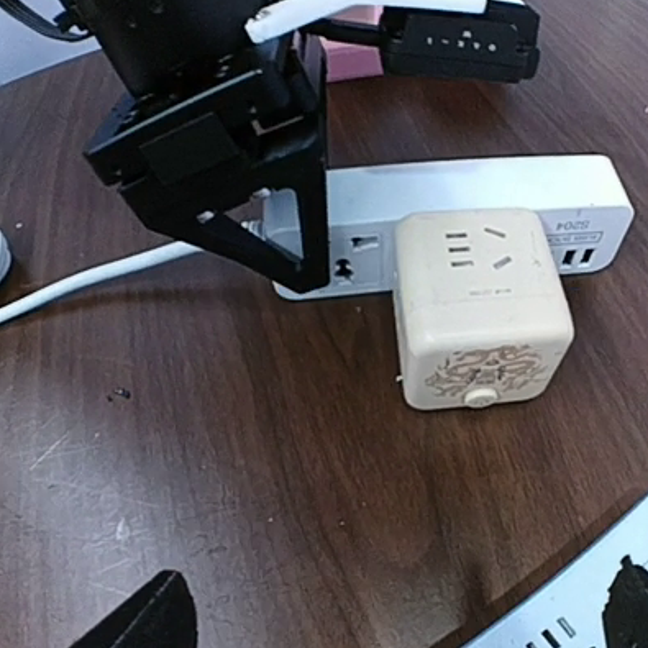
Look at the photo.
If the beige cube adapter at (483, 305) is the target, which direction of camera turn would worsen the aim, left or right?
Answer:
left
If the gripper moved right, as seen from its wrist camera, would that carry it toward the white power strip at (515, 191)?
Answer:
yes
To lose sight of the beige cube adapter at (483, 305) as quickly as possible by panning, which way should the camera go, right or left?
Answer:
left
